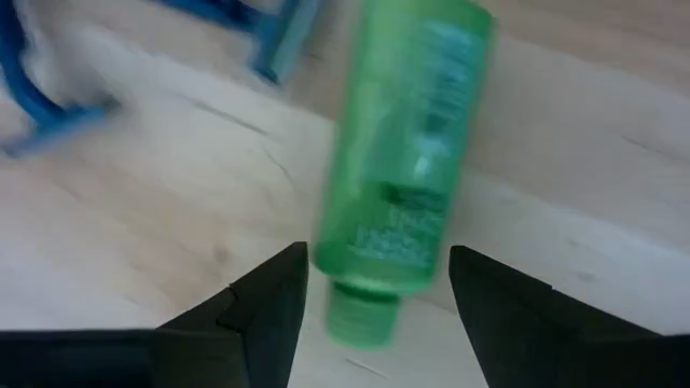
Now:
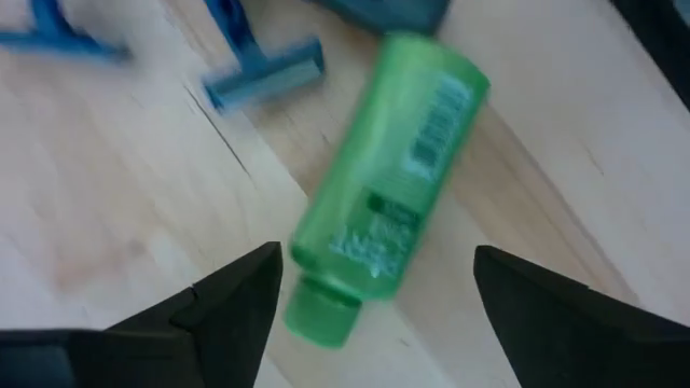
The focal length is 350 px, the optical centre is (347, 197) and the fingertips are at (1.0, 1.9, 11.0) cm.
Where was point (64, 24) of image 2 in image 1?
[52, 105]
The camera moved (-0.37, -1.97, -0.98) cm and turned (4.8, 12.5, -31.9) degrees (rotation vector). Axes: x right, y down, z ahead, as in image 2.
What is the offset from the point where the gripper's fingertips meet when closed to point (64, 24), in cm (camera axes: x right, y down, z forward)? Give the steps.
In image 1: (52, 105)
Lens distortion: small
Without the rotation = (52, 105) rotated by (-4.8, -12.5, 31.9) degrees = (24, -69)
Shift in y = -69 - 24 = -93 px
Pixels from centre = -69 - 197 = -266 px
Depth = (focal length · move down - pixels from centre · move ahead) / shift = (350 · (-1.97) - (-266) · (-0.98)) / (-93) = (-689.5 - 260.68) / (-93) = -950.18 / (-93) = 10.2 cm
Right of the camera ≈ -8.4 cm
Down from the camera ≈ -5.1 cm
Offset = (right, down, depth) - fingertips = (-8.4, -5.1, 10.2) - (1.0, 1.9, 11.0) = (-9.4, -7.0, -0.8) cm
Between the fingers? no
